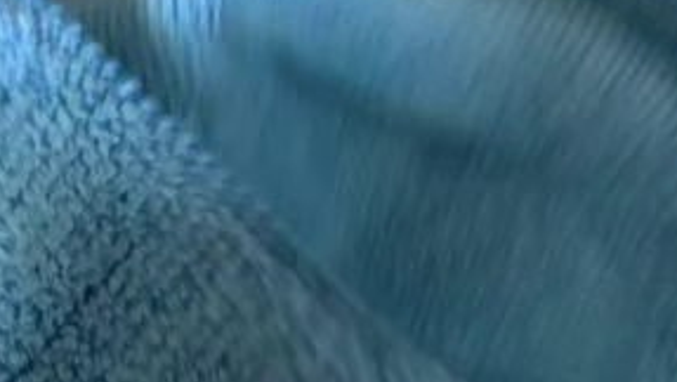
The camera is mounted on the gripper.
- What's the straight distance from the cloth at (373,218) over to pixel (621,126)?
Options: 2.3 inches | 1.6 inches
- 1.6 inches
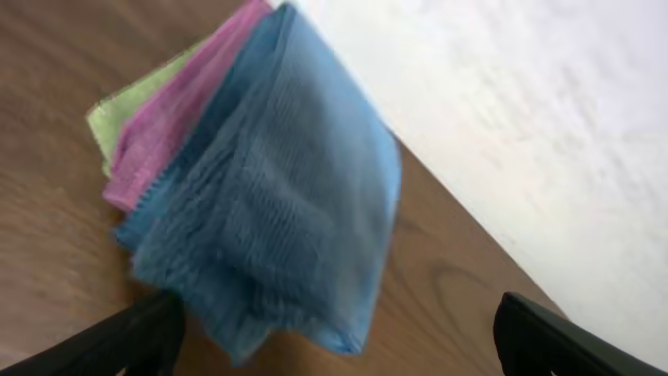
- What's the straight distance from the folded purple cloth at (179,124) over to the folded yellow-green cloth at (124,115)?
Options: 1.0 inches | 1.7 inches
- 1.7 inches
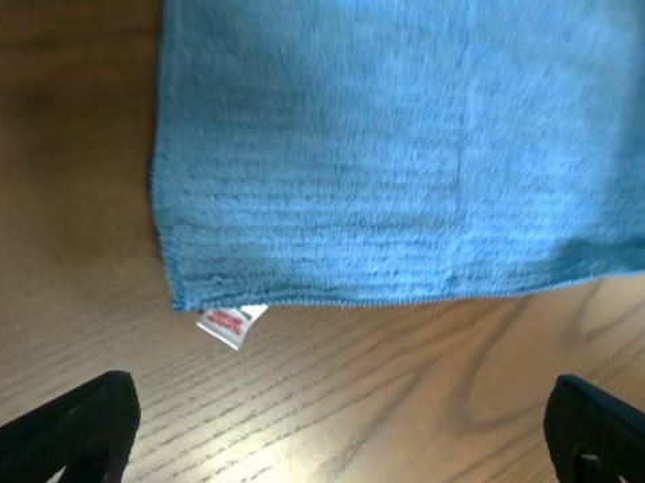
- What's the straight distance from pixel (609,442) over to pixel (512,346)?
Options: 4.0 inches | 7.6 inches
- 7.6 inches
